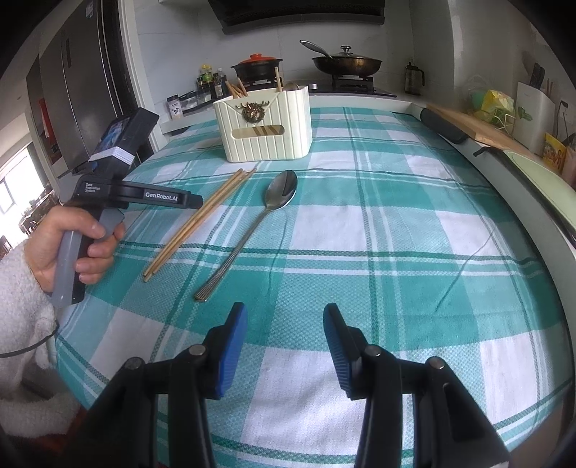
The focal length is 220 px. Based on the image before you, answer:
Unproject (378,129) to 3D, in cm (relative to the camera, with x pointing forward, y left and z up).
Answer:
(47.3, -24.3, 31.0)

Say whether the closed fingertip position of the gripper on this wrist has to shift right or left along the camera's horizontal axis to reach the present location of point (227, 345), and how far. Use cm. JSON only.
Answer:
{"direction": "left", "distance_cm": 2.4}

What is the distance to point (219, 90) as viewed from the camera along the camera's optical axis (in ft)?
3.323

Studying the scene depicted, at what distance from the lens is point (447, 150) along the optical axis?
0.372m

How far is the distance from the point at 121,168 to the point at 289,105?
0.866 ft

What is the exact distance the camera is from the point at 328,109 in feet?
2.079

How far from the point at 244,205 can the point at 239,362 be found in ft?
0.665

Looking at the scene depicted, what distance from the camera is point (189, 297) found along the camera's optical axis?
19.1cm

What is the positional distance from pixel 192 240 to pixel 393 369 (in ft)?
0.791

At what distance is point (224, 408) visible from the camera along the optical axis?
11.9 centimetres

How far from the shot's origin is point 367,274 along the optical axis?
0.187 metres

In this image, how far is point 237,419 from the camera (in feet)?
0.369

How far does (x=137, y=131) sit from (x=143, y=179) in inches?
13.70

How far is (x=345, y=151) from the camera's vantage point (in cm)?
37.7

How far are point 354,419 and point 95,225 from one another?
0.262 meters

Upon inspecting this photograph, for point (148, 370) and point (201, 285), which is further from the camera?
point (201, 285)

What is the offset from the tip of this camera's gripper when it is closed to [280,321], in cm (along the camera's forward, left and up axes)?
(3.7, 0.4, -2.0)

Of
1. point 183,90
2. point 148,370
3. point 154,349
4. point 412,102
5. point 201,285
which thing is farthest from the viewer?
point 183,90

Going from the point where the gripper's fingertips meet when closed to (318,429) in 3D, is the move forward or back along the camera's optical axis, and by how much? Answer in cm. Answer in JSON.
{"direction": "back", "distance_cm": 2.5}

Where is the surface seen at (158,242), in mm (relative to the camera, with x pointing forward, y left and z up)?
(259, 165, 9)

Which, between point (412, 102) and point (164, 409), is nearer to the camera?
point (164, 409)

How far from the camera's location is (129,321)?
0.572 feet

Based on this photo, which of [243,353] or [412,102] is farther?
[412,102]

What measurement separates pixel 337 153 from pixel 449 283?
0.303 m

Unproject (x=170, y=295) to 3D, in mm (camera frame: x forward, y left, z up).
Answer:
(194, 112, -46)

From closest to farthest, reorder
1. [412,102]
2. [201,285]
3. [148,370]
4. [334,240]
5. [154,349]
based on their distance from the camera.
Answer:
[148,370]
[154,349]
[201,285]
[334,240]
[412,102]

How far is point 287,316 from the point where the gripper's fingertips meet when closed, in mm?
43
